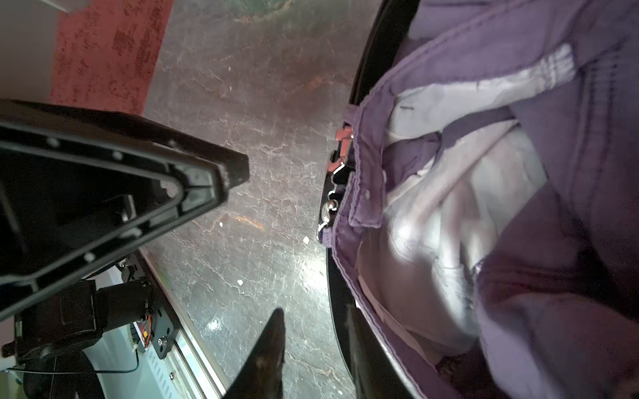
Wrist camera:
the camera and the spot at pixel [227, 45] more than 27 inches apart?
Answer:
No
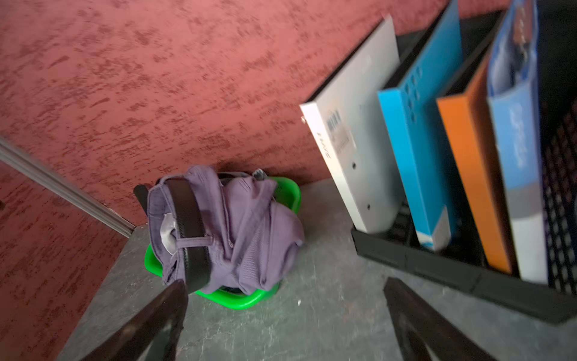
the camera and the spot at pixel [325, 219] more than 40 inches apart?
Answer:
No
